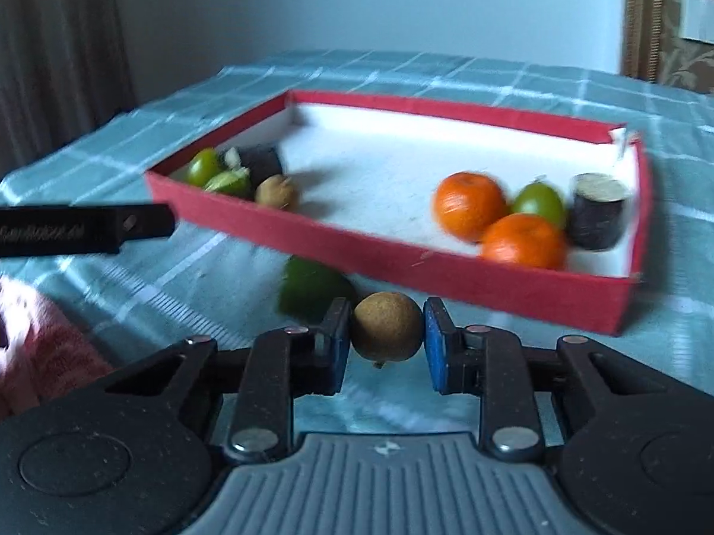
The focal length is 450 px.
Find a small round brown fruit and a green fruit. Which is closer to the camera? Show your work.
Small round brown fruit: at (389, 320), depth ~ 11.7 cm
Green fruit: at (540, 200), depth ~ 23.1 cm
Comparison: 11.7 < 23.1
Closer: small round brown fruit
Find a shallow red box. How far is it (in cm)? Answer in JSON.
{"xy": [352, 149], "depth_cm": 36.3}
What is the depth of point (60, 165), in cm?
41.2
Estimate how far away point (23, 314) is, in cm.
18.9
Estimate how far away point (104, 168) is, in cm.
38.6
